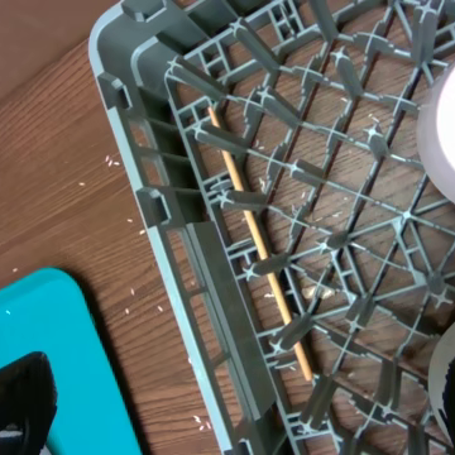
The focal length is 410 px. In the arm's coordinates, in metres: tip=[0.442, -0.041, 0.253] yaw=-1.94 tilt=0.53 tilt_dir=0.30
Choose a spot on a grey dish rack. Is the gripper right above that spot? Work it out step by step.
Grey dish rack: at (274, 61)
Where the gripper would land: (356, 266)
Offset right in the picture ≈ -0.066 m
Offset up in the picture ≈ 0.166 m
Picture right, in the arm's axes = (cos(yaw), sin(yaw)) = (cos(-1.94), sin(-1.94)) = (-0.361, -0.933)
Picture up, in the arm's axes = (-sin(yaw), cos(yaw)) = (0.933, -0.361)
Move = offset right × picture right + offset up × picture up = -0.066 × (-0.361, -0.933) + 0.166 × (0.933, -0.361) = (0.179, 0.002) m
New position = tip + move = (0.442, -0.041) + (0.179, 0.002) = (0.621, -0.039) m
Distance to move = √(0.179² + 0.002²) = 0.179 m
Lined up (within 0.02 m)? 0.179 ≥ 0.02, so no
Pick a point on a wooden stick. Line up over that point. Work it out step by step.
Wooden stick: at (214, 115)
Where the gripper would land: (356, 266)
Offset right in the picture ≈ -0.120 m
Offset up in the picture ≈ 0.125 m
Picture right, in the arm's axes = (cos(yaw), sin(yaw)) = (cos(-1.94), sin(-1.94)) = (-0.361, -0.933)
Picture up, in the arm's axes = (-sin(yaw), cos(yaw)) = (0.933, -0.361)
Move = offset right × picture right + offset up × picture up = -0.120 × (-0.361, -0.933) + 0.125 × (0.933, -0.361) = (0.160, 0.067) m
New position = tip + move = (0.442, -0.041) + (0.160, 0.067) = (0.602, 0.026) m
Distance to move = √(0.160² + 0.067²) = 0.173 m
Lined up before the move (within 0.02 m)? 0.173 ≥ 0.02, so no
